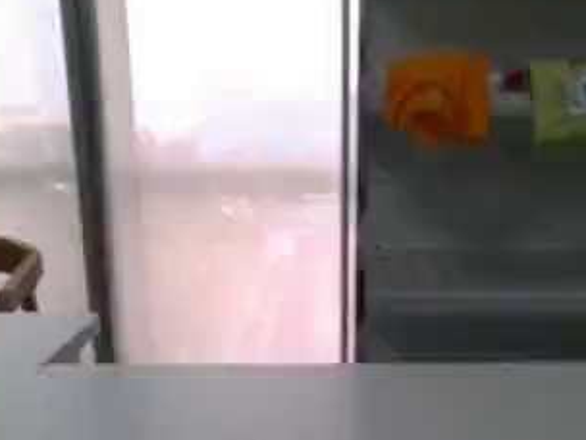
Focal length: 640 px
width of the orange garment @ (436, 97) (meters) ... 0.18
